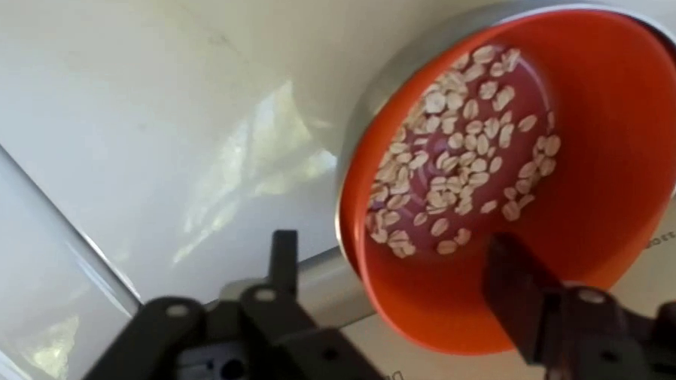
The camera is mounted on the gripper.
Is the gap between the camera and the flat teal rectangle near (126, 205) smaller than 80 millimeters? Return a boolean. can't see any flat teal rectangle
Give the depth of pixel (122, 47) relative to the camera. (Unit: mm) 198 millimeters
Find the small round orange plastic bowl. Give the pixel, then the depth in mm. (619, 119), 201 millimeters
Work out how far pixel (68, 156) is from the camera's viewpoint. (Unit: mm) 217 millimeters
